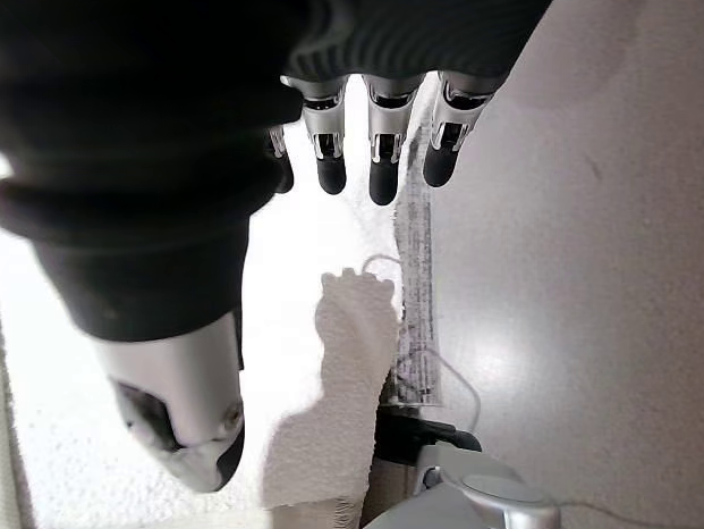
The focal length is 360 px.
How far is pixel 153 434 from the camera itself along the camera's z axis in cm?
6.5

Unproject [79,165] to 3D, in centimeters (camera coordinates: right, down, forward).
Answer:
(-3.4, -1.2, 4.4)

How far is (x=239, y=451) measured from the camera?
0.080 m

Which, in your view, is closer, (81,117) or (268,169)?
(81,117)

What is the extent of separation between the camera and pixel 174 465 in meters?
0.071

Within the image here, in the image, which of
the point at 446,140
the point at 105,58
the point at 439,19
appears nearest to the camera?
the point at 105,58

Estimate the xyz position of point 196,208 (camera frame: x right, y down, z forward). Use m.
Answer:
(-0.023, -0.008, 0.052)

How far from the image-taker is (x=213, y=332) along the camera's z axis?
0.203 ft

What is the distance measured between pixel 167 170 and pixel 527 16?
0.211 feet

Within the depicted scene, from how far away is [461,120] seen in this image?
0.126m

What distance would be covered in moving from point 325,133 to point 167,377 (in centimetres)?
11.7

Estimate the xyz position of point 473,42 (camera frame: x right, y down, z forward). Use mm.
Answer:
(21, -39, 67)

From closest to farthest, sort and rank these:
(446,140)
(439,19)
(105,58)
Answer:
(105,58), (439,19), (446,140)

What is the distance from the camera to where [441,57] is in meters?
0.069

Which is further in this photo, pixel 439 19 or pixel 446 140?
pixel 446 140

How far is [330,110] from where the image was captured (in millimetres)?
132

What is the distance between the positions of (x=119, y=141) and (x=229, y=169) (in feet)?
0.049

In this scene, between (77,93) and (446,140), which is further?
(446,140)

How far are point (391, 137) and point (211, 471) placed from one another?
0.145 meters

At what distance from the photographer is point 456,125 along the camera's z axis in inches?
5.15

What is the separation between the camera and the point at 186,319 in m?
0.059

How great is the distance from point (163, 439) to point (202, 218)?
45 mm
